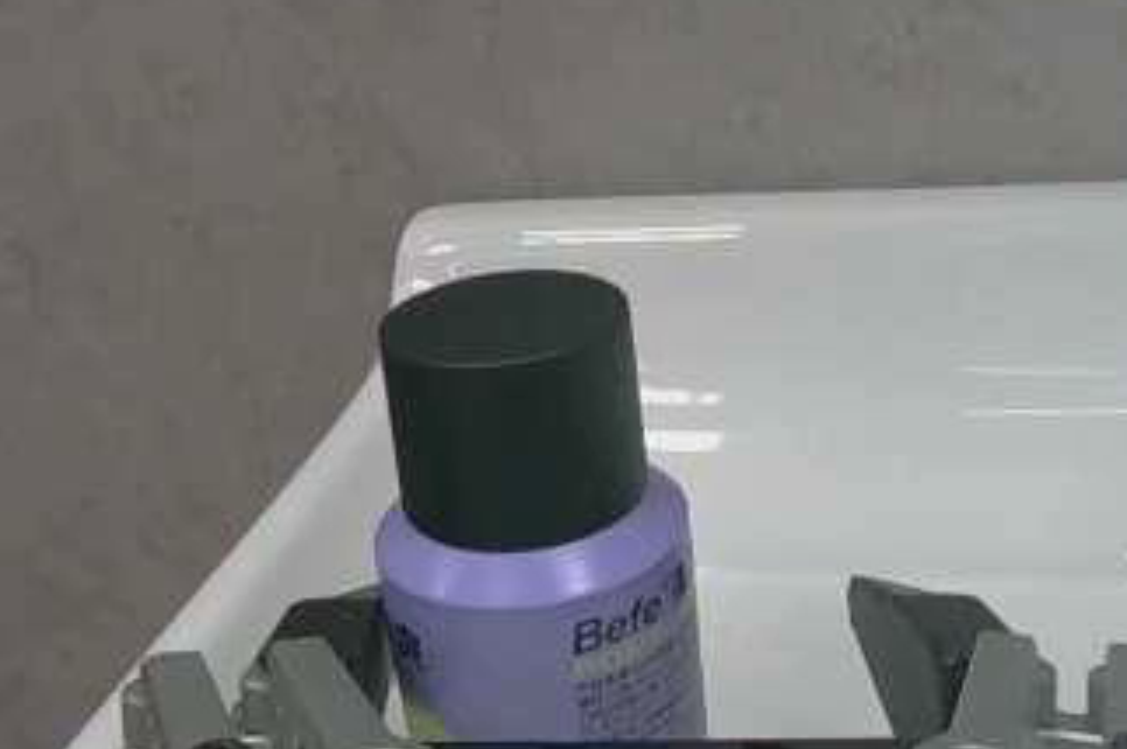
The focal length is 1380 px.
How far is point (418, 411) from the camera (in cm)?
17.4
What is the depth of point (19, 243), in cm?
45.2
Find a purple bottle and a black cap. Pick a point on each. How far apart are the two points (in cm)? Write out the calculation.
Purple bottle: pixel (537, 568), depth ≈ 17.4 cm
Black cap: pixel (512, 400), depth ≈ 16.9 cm
Difference in the image plane ≈ 2.2 cm
Depth difference = 17.4 - 16.9 = 0.5 cm
Total distance = sqrt(difference in the image plane^2 + depth difference^2) = sqrt(2.2^2 + 0.5^2) = 2.3 cm
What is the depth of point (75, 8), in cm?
41.4
